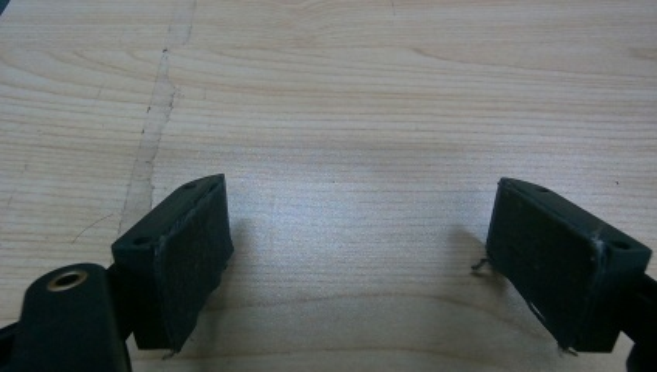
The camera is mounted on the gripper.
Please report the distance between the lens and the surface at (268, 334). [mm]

About 94 mm from the camera.

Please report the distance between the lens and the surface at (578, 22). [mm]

About 149 mm from the camera.

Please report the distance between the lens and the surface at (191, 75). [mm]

About 137 mm from the camera.

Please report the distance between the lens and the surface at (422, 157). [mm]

About 119 mm from the camera.

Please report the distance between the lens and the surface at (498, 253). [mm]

About 97 mm from the camera.

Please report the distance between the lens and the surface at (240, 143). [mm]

About 122 mm from the camera.

